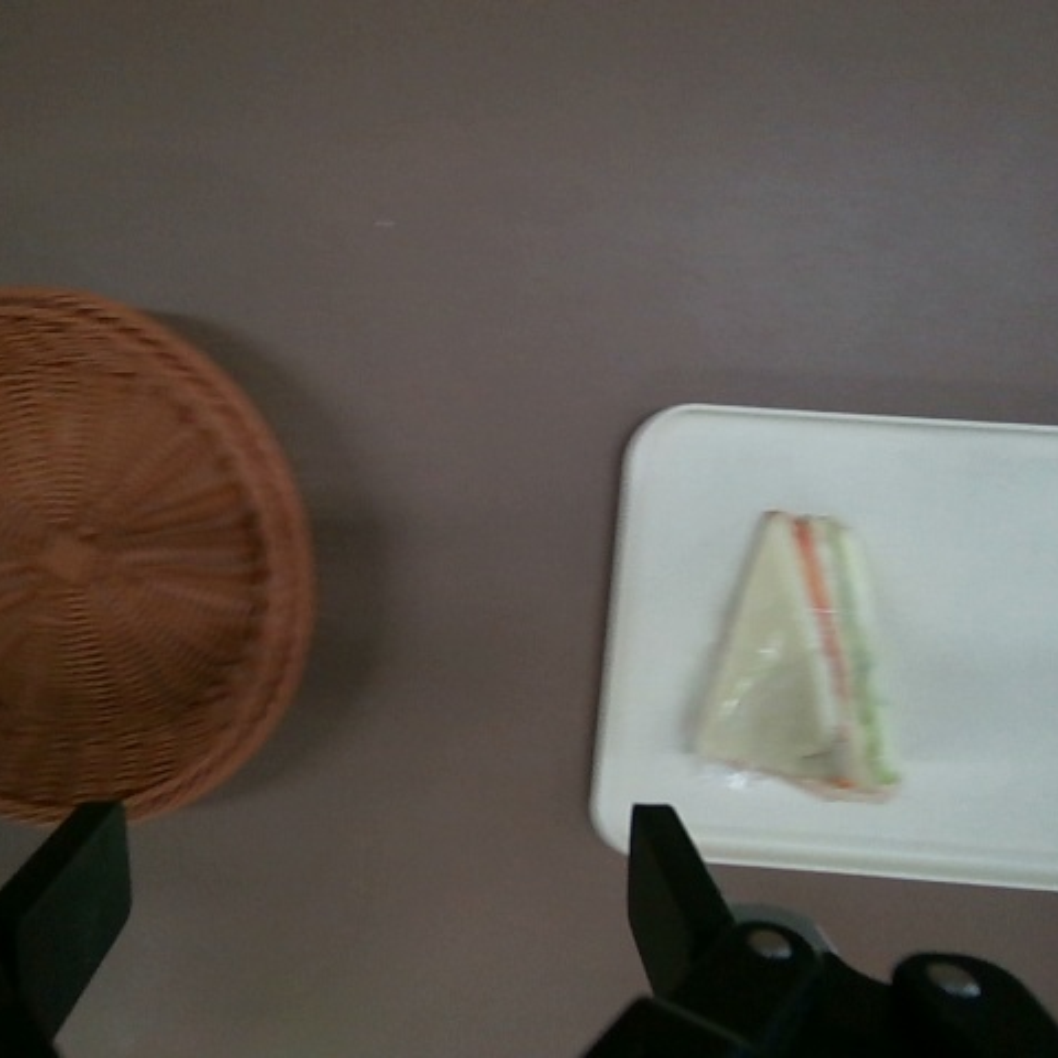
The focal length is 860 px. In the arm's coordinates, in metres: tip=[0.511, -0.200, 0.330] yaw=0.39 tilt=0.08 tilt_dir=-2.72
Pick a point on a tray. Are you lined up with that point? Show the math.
Tray: pixel (1003, 534)
Where the gripper would land: (470, 537)
Offset right in the picture ~ 0.287 m
Offset up in the picture ~ 0.002 m
Picture right, in the arm's axes = (cos(yaw), sin(yaw)) = (cos(0.39), sin(0.39)) = (0.925, 0.380)
Picture up, in the arm's axes = (-sin(yaw), cos(yaw)) = (-0.380, 0.925)
Move = offset right * picture right + offset up * picture up = 0.287 * (0.925, 0.380) + 0.002 * (-0.380, 0.925) = (0.265, 0.111) m
New position = tip + move = (0.511, -0.200) + (0.265, 0.111) = (0.776, -0.089) m
Length of the move = sqrt(0.265**2 + 0.111**2) = 0.287 m
Lined up (within 0.02 m)? 0.287 >= 0.02, so no
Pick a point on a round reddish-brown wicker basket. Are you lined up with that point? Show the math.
Round reddish-brown wicker basket: pixel (49, 541)
Where the gripper would land: (470, 537)
Offset right in the picture ~ -0.238 m
Offset up in the picture ~ 0.000 m
Picture right, in the arm's axes = (cos(yaw), sin(yaw)) = (cos(0.39), sin(0.39)) = (0.925, 0.380)
Picture up, in the arm's axes = (-sin(yaw), cos(yaw)) = (-0.380, 0.925)
Move = offset right * picture right + offset up * picture up = -0.238 * (0.925, 0.380) + 0.000 * (-0.380, 0.925) = (-0.220, -0.090) m
New position = tip + move = (0.511, -0.200) + (-0.220, -0.090) = (0.291, -0.290) m
Length of the move = sqrt((-0.220)**2 + (-0.090)**2) = 0.238 m
Lined up (within 0.02 m)? 0.238 >= 0.02, so no
